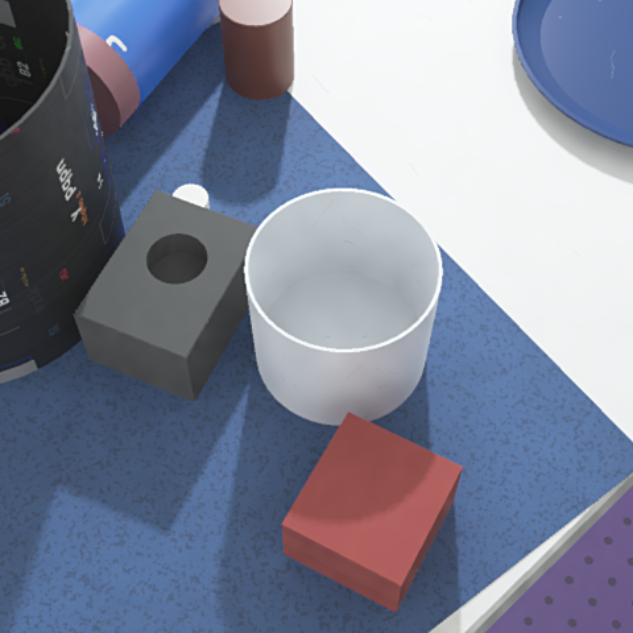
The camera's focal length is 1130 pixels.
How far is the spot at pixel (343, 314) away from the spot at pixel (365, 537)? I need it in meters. 0.11 metres
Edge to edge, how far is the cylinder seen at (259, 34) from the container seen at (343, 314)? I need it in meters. 0.11 metres
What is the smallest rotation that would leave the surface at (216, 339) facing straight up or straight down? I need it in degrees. 90°
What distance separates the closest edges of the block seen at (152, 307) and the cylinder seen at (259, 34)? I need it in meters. 0.09 metres
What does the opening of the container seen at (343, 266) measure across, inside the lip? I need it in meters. 0.07 metres
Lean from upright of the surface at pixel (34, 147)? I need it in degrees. 0°
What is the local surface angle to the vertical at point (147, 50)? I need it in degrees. 26°
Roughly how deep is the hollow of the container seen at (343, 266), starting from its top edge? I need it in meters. 0.06 metres
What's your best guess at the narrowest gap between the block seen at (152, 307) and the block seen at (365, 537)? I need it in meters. 0.06 metres
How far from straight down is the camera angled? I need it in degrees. 32°
